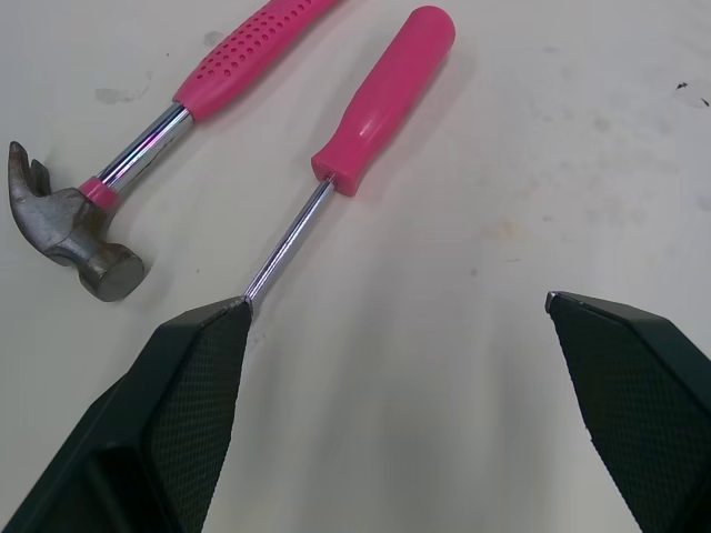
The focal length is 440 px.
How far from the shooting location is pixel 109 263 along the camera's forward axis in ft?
0.501

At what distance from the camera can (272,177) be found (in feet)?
0.594

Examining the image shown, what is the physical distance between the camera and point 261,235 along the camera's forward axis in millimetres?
172

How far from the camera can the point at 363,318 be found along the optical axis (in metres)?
0.159

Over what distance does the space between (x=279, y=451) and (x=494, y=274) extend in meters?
0.097

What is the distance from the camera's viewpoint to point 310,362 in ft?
0.503

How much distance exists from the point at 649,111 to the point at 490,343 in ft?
0.419

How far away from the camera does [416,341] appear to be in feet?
0.505

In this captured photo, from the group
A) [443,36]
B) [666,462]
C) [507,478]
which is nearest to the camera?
[666,462]

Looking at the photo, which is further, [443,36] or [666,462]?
[443,36]

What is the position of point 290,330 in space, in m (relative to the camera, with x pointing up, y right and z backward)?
(-0.023, -0.024, -0.158)

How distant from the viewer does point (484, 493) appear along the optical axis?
0.431ft

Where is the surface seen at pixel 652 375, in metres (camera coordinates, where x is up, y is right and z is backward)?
(-0.017, 0.045, -0.067)

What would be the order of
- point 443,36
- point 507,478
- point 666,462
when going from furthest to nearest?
point 443,36, point 507,478, point 666,462

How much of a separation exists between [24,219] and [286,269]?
96mm

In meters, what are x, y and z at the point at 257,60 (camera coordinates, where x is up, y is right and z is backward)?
(0.089, -0.044, -0.189)

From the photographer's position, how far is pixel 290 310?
6.32 inches

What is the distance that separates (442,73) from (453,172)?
0.052 m

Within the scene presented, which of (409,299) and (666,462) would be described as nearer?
(666,462)

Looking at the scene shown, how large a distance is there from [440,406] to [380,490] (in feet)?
0.106

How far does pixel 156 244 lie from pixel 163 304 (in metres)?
0.025

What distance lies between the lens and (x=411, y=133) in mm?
186

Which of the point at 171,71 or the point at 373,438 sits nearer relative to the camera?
the point at 373,438
